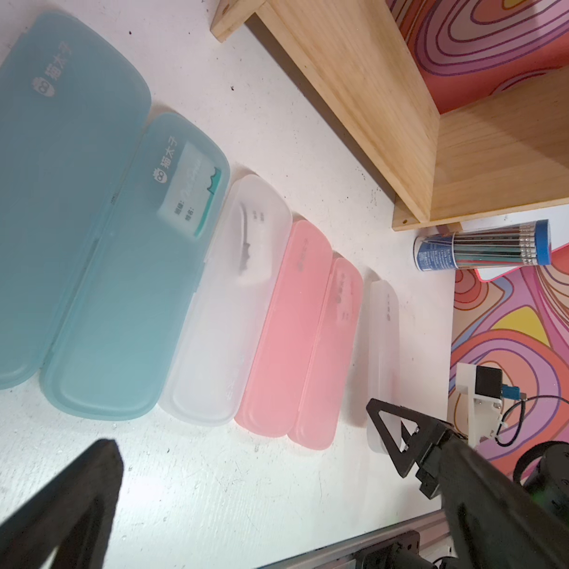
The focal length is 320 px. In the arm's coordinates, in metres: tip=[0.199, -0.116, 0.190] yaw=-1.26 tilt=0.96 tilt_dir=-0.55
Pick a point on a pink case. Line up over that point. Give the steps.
Pink case: at (269, 409)
Spot straight below the gripper: (105, 381)
Offset right in the image ≈ 0.150 m
Offset up in the image ≈ -0.048 m
Image right, in the arm's axes = (cos(yaw), sin(yaw)) = (cos(-1.26), sin(-1.26)) = (0.306, -0.952)
Image up, in the arm's axes = (-sin(yaw), cos(yaw)) = (0.952, 0.306)
Move = offset right × image right + offset up × image up = 0.150 × (0.306, -0.952) + (-0.048) × (0.952, 0.306) = (0.000, -0.157) m
Goal = tip + move = (0.199, -0.116) + (0.000, -0.157) = (0.199, -0.273) m
Length of the move = √(0.000² + (-0.157)²) = 0.157 m
Lined up before the move (within 0.02 m)? 0.157 ≥ 0.02, so no
